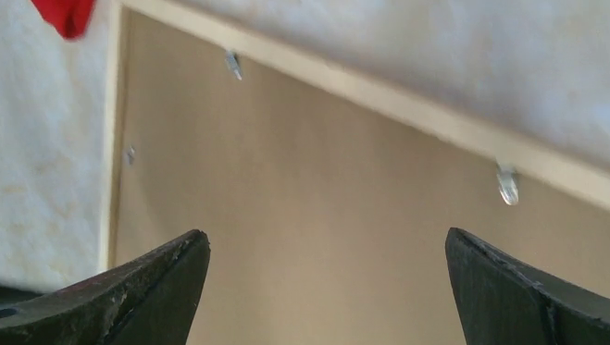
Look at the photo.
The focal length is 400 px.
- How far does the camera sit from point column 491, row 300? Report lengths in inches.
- It's 4 in away.
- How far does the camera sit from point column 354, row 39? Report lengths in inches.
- It's 10 in away.
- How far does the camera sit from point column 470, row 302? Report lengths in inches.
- It's 5 in away.
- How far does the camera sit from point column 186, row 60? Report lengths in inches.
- It's 13 in away.
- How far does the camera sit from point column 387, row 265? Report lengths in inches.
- It's 10 in away.
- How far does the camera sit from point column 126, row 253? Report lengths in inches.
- It's 17 in away.
